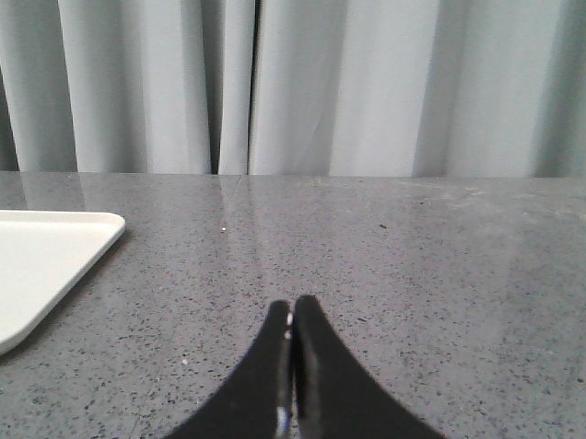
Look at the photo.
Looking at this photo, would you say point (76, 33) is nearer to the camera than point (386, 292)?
no
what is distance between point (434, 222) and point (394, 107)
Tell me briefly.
Roughly 21 cm.
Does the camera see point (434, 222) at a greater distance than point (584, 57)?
no
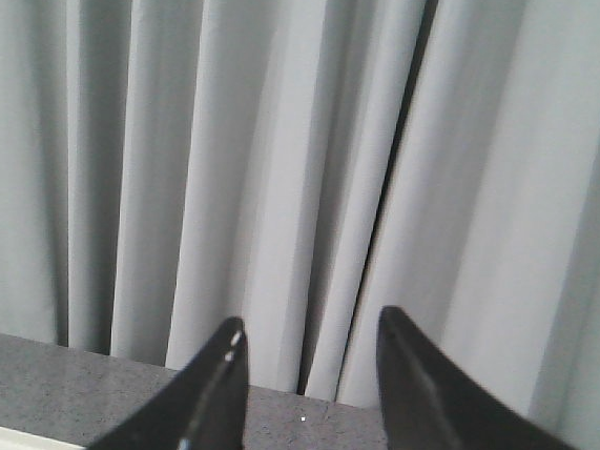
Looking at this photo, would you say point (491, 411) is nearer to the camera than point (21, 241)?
yes
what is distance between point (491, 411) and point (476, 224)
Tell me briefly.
Roughly 63 cm.
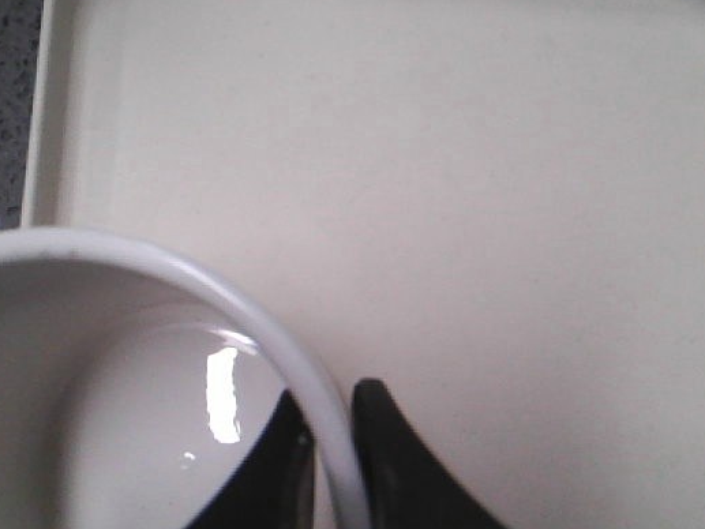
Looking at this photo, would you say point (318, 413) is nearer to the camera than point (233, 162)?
yes
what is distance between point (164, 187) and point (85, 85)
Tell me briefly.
Roughly 4 cm.
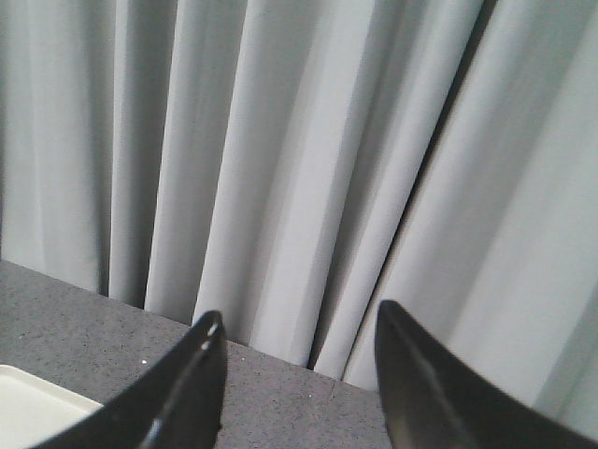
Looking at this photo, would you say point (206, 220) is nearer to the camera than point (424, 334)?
no
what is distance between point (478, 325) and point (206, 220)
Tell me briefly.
Roughly 41 cm.
